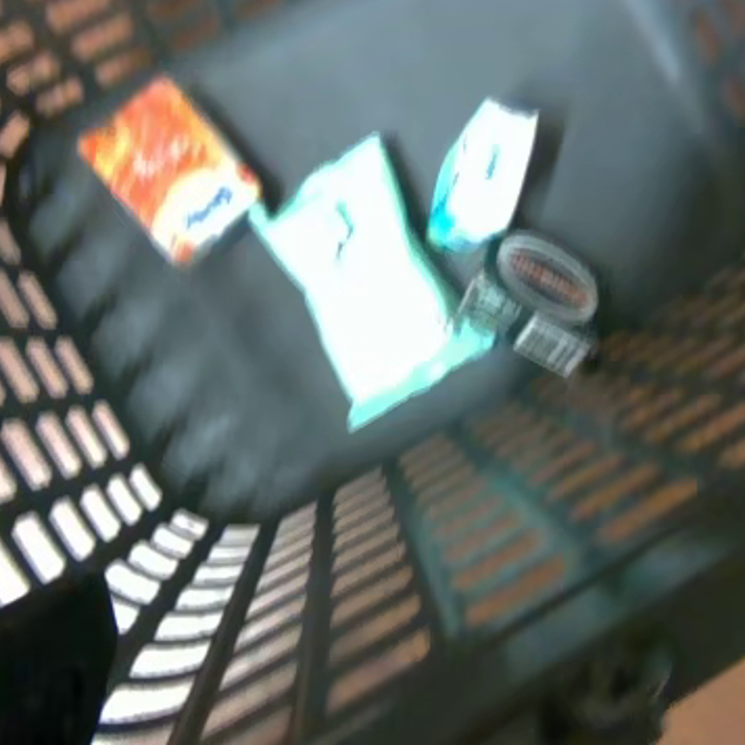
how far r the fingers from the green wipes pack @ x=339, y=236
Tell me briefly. It measures 25.0 cm.
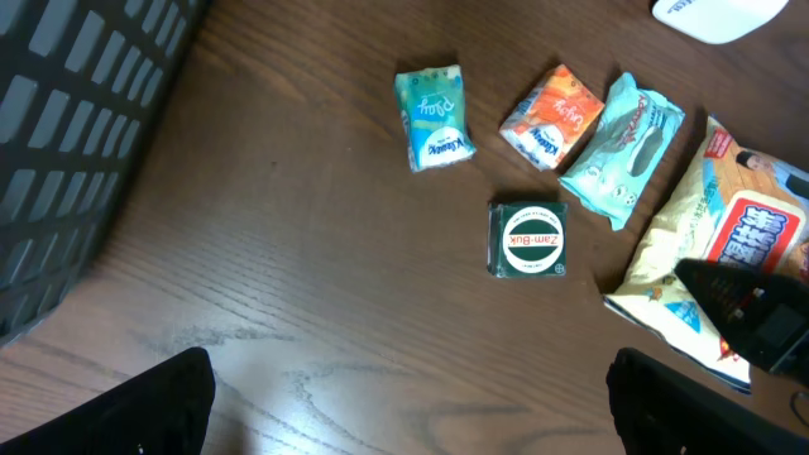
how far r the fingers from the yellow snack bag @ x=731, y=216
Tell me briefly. It measures 37.9 cm.
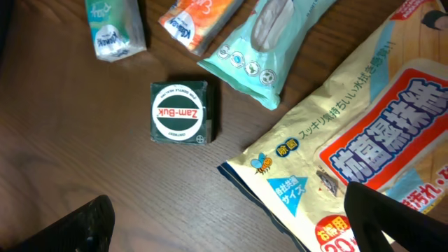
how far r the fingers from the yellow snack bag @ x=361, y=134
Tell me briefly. It measures 12.1 cm.
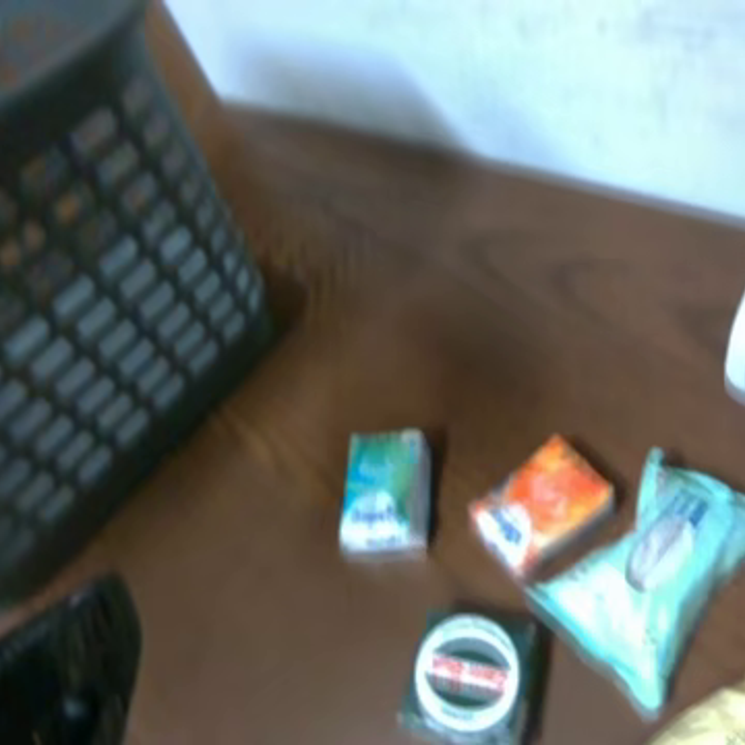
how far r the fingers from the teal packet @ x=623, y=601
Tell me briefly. It measures 27.4 cm.
